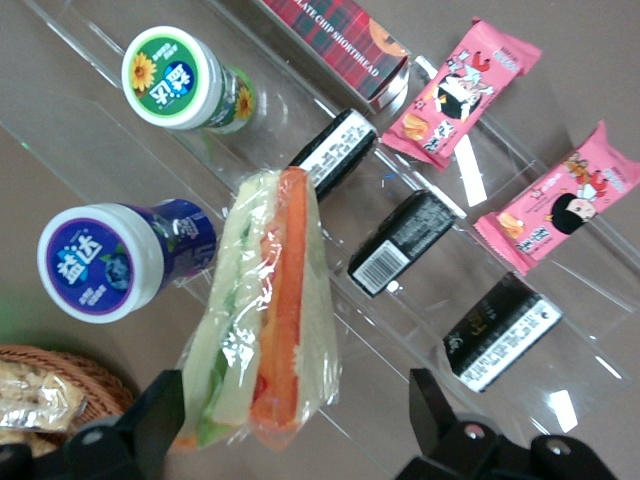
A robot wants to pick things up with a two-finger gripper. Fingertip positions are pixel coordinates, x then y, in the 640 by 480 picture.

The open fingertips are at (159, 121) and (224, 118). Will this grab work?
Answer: No

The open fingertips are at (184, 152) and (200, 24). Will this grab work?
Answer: Yes

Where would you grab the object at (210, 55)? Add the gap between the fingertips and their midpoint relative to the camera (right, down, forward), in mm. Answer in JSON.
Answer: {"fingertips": [[171, 145], [212, 30]], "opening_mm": 76, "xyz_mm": [-85, -96, 244]}

